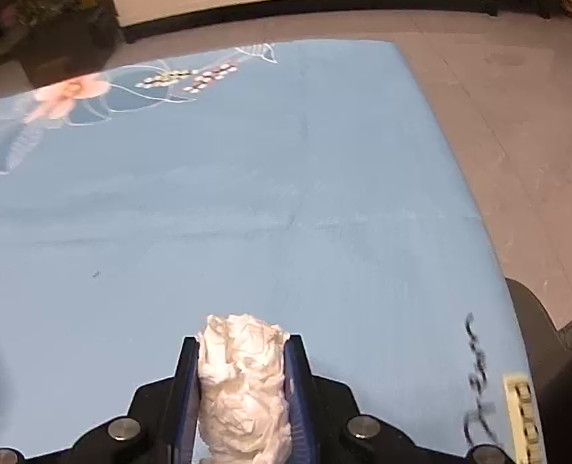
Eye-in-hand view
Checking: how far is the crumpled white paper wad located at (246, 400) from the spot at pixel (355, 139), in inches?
My estimate is 8.5 inches.
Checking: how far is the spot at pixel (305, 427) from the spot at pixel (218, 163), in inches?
My estimate is 8.8 inches.
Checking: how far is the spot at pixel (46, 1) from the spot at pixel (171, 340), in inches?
My estimate is 77.2 inches.
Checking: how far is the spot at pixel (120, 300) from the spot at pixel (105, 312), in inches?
My estimate is 0.4 inches.
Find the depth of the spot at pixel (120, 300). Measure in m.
The camera is 0.209 metres from the spot at pixel (120, 300).
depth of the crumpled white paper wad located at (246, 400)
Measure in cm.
Looks like 10.1 centimetres.
